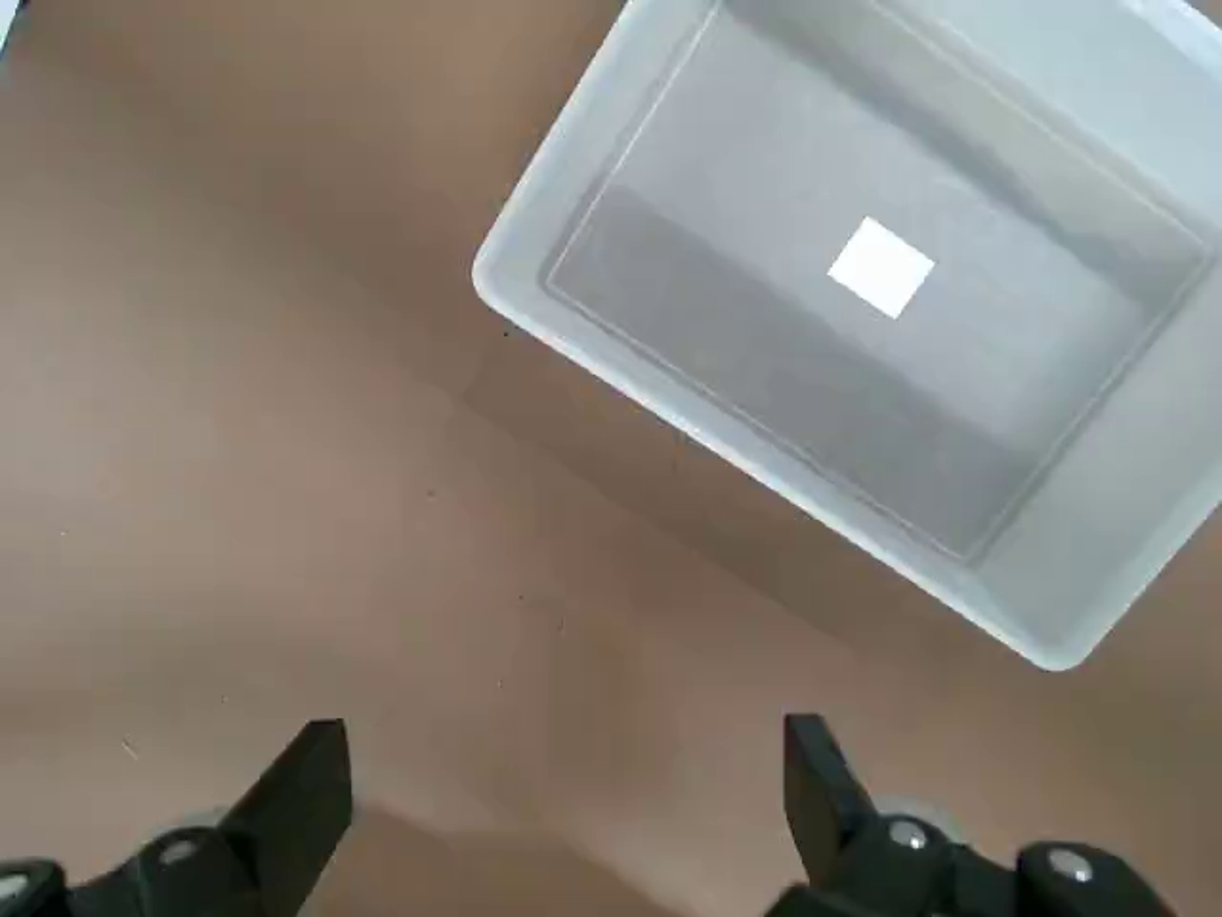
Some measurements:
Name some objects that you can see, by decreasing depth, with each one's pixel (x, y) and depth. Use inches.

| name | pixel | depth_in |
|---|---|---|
| white square paper | [881, 268] | 15.4 |
| translucent plastic bin | [940, 277] | 15.4 |

